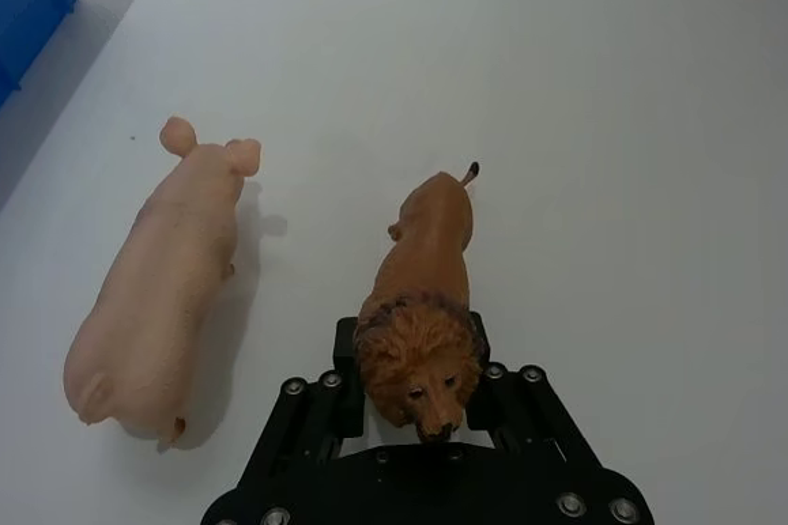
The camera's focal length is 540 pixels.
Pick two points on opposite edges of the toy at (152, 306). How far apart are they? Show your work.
Real span ≈ 8.0 cm
Endpoints: (118, 419), (202, 144)
Span in the image = √((202 − 118)² + (419 − 144)²) = 288 px
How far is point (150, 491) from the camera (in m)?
0.151
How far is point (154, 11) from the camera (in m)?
0.245
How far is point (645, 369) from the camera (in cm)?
20.3
